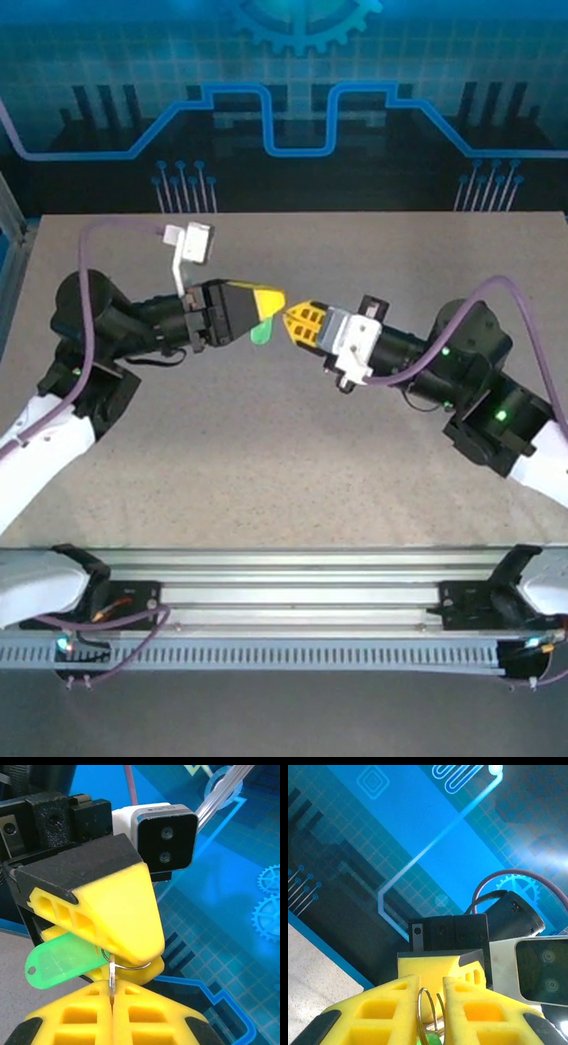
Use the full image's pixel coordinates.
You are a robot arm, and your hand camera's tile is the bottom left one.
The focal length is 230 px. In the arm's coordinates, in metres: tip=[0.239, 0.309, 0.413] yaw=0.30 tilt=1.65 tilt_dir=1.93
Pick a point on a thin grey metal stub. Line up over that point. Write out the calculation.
Thin grey metal stub: at (111, 976)
Going straight down, the gripper lands at: (112, 992)
Error right in the image ≈ -0.008 m
Error up in the image ≈ -0.005 m (as if seen from straight overhead; perspective puts the point's pixel above the landing spot)
Image right, in the arm's axes = (cos(yaw), sin(yaw)) = (cos(0.30), sin(0.30)) = (0.955, 0.296)
Image up, in the arm's axes = (-sin(yaw), cos(yaw)) = (-0.296, 0.955)
Move = error right × image right + error up × image up = -0.008 × (0.955, 0.296) + (-0.005) × (-0.296, 0.955) = (-0.006, -0.007) m
Target = tip + move = (0.239, 0.309) + (-0.006, -0.007) = (0.233, 0.302) m
Length of the move = √((-0.006)² + (-0.007)²) = 0.009 m
Lined up before moving (within 0.02 m)? 0.009 < 0.02, so yes
